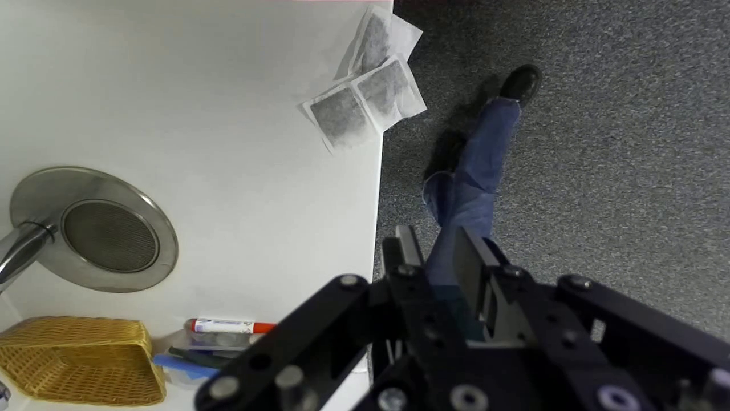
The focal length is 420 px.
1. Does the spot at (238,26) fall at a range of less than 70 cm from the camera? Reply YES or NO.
YES
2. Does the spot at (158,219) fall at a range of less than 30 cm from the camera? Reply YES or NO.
NO
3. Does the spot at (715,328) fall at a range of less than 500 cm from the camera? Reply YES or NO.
YES
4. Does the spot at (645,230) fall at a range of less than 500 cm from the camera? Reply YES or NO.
YES
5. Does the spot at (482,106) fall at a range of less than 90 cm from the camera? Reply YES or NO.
NO
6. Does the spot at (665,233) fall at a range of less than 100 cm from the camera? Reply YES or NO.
NO
